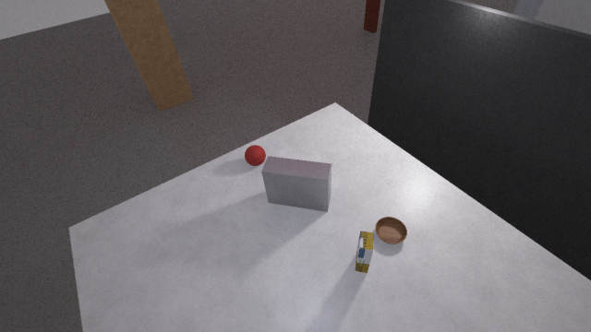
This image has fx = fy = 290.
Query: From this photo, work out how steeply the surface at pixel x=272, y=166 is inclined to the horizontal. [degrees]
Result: 0
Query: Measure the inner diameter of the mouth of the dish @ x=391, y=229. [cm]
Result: 6.2
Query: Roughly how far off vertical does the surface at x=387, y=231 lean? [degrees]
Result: 90
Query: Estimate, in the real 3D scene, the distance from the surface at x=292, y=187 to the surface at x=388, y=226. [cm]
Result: 22.7
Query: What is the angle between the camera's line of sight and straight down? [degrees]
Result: 44
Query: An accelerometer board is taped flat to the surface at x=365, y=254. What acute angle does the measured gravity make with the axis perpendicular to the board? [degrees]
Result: 89
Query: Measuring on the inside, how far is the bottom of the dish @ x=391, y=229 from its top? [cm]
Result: 1.4
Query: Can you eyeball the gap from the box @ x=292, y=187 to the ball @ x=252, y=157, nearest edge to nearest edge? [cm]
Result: 7.7
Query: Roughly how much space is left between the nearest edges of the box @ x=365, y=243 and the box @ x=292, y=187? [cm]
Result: 11.8
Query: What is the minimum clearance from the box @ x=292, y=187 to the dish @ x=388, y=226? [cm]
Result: 11.1
